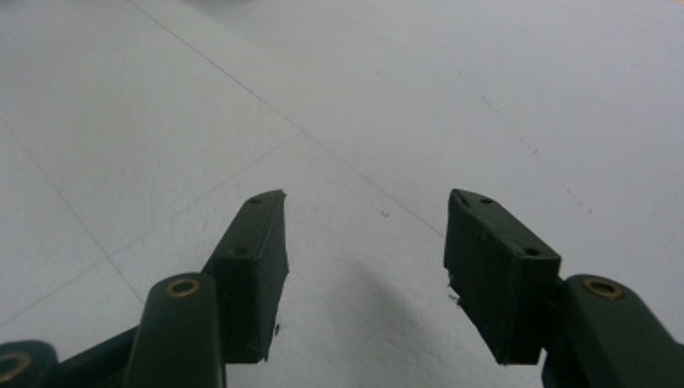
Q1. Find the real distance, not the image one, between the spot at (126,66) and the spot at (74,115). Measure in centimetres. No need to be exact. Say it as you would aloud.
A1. Four centimetres

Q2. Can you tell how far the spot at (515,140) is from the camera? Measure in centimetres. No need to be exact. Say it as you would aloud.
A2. Eighteen centimetres

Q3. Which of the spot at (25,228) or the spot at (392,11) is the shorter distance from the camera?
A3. The spot at (25,228)

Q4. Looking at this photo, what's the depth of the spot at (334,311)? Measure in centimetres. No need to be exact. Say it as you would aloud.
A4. Thirteen centimetres

